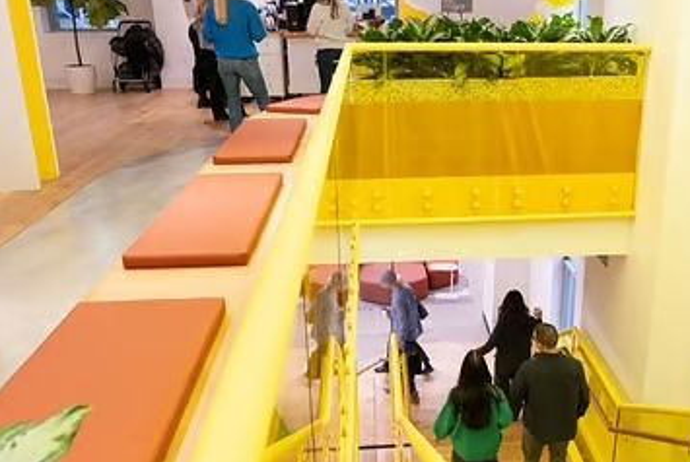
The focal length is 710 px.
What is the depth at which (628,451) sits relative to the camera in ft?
19.4

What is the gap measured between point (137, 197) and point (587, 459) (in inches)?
193

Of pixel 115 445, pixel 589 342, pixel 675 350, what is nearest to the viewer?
pixel 115 445

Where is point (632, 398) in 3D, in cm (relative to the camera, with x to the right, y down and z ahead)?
(256, 149, 626)

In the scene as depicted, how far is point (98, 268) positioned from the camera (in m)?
4.60

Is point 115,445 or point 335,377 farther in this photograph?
point 335,377

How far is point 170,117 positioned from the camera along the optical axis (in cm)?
948

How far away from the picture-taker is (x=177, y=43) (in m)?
12.3

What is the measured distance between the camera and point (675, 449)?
492 cm

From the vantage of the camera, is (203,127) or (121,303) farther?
(203,127)

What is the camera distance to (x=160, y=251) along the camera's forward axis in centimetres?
280

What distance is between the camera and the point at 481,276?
542 inches

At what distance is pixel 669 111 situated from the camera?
5.30 metres

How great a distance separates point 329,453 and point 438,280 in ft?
39.4

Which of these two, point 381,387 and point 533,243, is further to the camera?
point 381,387

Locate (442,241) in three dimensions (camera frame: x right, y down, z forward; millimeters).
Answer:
(868, 94, 6294)

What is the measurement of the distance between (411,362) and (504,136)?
429 cm

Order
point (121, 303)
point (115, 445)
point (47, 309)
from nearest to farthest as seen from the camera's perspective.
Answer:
point (115, 445), point (121, 303), point (47, 309)

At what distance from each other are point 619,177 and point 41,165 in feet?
16.9

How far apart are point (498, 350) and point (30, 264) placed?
4.19 metres

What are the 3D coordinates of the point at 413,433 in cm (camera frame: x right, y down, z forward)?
(32, 93, 328)

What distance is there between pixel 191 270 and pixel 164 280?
0.41 feet

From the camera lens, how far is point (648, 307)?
5846mm
